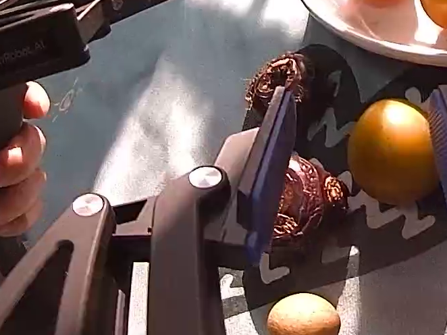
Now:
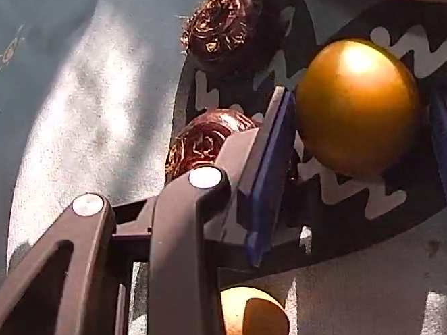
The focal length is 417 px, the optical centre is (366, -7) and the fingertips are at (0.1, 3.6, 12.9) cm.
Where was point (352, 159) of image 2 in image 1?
[391, 190]
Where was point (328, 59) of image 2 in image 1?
[372, 114]
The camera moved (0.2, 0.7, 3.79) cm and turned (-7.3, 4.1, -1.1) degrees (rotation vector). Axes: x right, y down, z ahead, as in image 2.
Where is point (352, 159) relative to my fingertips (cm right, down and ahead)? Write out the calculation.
Same point in image 1: (391, 190)
Lens distortion: too large to triangulate
Estimated depth ≈ 11.0 cm
Right of the camera ≈ -0.4 cm
Down from the camera ≈ 4.7 cm
From the fingertips = (right, down, depth) - fingertips = (-0.4, 4.7, 11.0) - (0.1, 3.6, 12.9) = (-0.5, 1.1, -1.9) cm
Would closing now pinch that exact spot? yes
